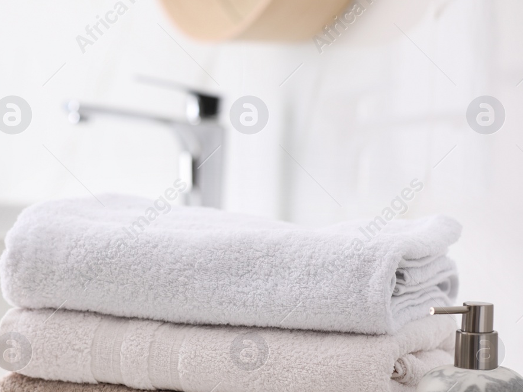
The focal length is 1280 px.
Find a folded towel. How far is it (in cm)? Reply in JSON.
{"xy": [227, 268], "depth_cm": 91.9}
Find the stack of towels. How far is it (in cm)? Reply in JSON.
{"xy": [219, 336], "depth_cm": 92.5}
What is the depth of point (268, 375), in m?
0.90
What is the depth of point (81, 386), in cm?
96.0
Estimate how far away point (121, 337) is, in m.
0.94
